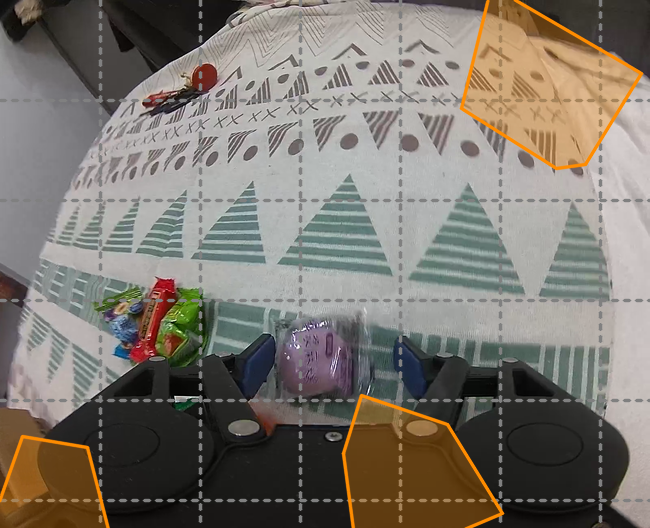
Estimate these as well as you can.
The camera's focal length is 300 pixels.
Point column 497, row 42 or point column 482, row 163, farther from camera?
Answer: point column 497, row 42
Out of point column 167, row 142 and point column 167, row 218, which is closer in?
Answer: point column 167, row 218
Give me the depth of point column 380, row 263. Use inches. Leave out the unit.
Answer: 7.0
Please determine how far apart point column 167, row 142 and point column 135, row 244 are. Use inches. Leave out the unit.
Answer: 5.7
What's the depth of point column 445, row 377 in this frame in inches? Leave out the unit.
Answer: 3.1
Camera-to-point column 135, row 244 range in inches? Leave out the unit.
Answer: 10.1
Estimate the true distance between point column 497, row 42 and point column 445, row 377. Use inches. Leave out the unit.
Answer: 15.2
